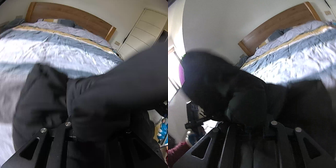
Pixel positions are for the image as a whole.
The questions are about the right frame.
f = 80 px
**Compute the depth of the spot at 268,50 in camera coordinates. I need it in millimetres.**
1209 millimeters.

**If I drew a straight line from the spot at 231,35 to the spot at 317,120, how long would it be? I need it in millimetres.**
2104 millimeters.

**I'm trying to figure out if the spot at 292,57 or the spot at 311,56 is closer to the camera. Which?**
The spot at 311,56.

